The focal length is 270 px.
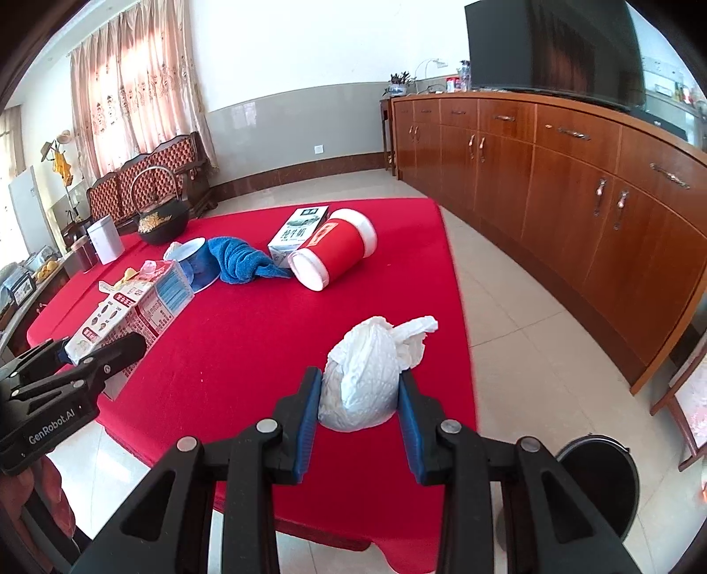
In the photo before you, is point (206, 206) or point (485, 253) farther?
point (206, 206)

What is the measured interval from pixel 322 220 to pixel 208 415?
0.963ft

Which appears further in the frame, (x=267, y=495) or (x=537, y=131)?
(x=537, y=131)

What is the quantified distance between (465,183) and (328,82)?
1.81m

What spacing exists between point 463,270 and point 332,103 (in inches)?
85.40

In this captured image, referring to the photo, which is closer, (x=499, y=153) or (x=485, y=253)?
(x=499, y=153)

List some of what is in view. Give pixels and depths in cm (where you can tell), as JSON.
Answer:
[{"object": "crumpled white paper wad", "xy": [363, 375], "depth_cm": 10.1}, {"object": "dark bin", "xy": [597, 481]}]

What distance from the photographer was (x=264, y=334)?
0.26m

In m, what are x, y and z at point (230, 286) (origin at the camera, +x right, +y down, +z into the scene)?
(-0.166, -0.024, 0.332)

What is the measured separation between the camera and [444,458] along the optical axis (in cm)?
6.6

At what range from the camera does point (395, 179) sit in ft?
7.45

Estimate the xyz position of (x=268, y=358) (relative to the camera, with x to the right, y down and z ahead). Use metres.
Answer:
(-0.078, 0.048, 0.232)

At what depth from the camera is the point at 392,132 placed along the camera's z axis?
6.637 feet

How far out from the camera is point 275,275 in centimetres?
30.6

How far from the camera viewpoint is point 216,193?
2.39 meters

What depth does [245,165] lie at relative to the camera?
229.5 cm

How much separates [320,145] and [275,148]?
1.463 feet

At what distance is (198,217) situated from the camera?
6.236 feet
